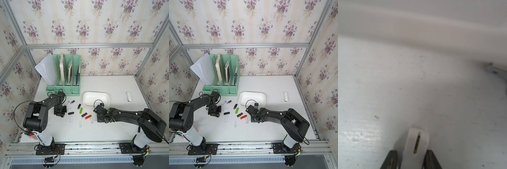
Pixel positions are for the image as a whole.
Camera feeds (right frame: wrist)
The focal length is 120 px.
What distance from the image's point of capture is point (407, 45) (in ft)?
0.286

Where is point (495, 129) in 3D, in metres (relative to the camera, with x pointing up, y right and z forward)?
(-0.032, 0.055, 0.099)

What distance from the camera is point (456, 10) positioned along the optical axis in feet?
0.293

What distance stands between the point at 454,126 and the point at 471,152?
0.078 ft

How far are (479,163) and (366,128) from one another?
0.305 ft

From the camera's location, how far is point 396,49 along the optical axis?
8.7cm

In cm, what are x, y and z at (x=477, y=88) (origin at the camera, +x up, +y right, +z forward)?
(-0.3, 4.0, 9.5)

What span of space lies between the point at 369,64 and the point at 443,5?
0.065 meters

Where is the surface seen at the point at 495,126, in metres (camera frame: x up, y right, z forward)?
(-0.030, 0.055, 0.099)

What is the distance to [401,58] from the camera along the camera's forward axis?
0.287ft

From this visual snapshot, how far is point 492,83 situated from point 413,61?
0.197 ft

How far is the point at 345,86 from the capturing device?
0.274ft

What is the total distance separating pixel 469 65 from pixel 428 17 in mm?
43

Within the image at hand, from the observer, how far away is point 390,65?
3.42 inches

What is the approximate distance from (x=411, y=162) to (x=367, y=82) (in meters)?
0.063

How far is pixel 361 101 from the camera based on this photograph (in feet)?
0.282

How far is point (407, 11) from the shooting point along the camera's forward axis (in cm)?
8.6

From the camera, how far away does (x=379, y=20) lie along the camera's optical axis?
8.4cm
